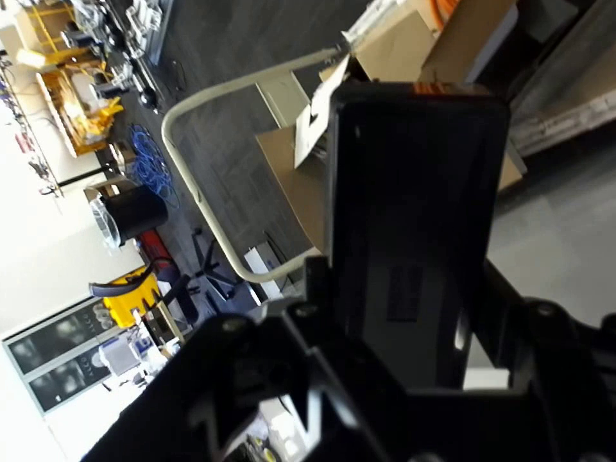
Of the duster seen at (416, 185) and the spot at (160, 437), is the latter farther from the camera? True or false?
False.

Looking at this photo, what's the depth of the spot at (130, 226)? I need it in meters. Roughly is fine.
Approx. 4.45 m.

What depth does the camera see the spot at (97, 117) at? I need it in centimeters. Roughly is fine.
Approx. 505 cm.

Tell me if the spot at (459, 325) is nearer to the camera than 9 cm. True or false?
False.

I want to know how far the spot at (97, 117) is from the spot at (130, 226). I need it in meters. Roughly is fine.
Approx. 1.43 m.

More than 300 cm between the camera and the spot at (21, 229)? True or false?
True.

